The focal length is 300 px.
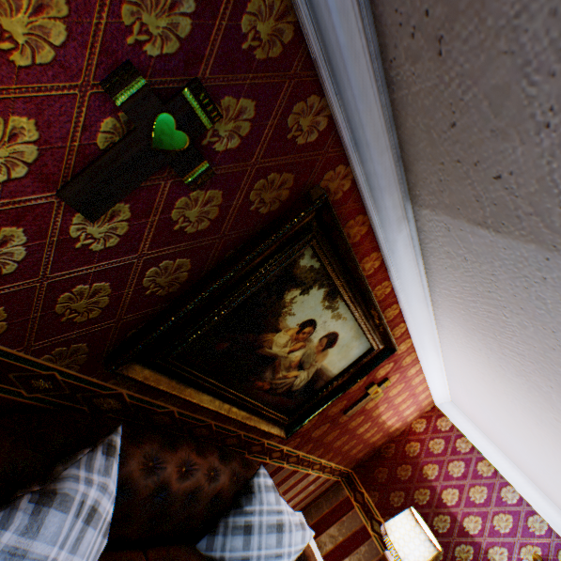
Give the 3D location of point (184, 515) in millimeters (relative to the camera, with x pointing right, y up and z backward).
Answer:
(-662, -1631, -2072)

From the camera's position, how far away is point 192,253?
1.44 meters

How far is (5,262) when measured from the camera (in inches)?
44.6

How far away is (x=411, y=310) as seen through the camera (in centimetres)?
262

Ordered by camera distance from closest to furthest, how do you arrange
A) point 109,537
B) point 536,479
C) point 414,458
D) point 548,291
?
point 548,291, point 109,537, point 536,479, point 414,458

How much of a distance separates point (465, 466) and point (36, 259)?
5502 mm

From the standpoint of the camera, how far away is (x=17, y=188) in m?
1.03

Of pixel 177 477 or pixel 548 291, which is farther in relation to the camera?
pixel 177 477

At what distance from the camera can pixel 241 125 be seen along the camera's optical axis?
1223 millimetres

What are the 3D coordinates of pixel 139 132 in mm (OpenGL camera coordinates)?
(-484, 511, -1056)

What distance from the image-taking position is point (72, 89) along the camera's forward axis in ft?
3.14

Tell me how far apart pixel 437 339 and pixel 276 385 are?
179 cm

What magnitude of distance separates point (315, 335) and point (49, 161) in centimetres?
178

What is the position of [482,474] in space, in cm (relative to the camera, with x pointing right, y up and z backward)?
(285, -273, -412)

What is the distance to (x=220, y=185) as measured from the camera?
52.1 inches

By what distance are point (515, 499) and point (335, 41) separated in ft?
17.9

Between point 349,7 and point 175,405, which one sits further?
point 175,405

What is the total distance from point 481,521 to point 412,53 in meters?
5.35

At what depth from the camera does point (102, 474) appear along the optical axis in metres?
1.34

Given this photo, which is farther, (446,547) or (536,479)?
(446,547)

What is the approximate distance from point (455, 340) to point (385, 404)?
5.23ft

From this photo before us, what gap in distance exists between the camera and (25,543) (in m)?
0.99

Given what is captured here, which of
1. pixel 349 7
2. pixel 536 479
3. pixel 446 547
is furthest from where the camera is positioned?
pixel 446 547
